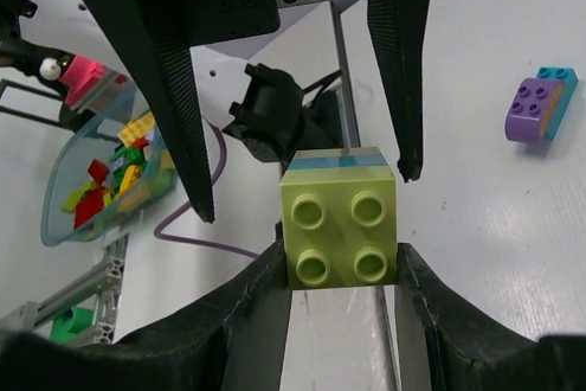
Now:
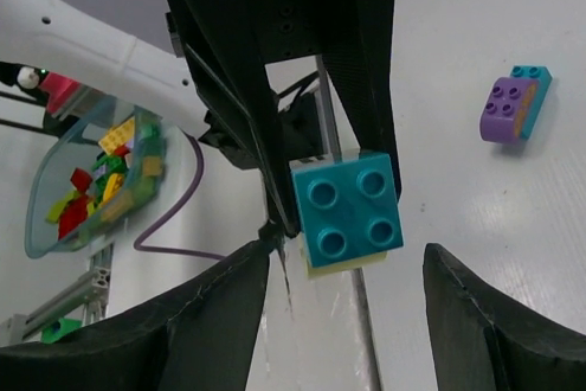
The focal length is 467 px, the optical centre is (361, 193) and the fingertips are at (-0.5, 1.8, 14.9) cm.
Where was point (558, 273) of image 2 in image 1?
[580, 273]
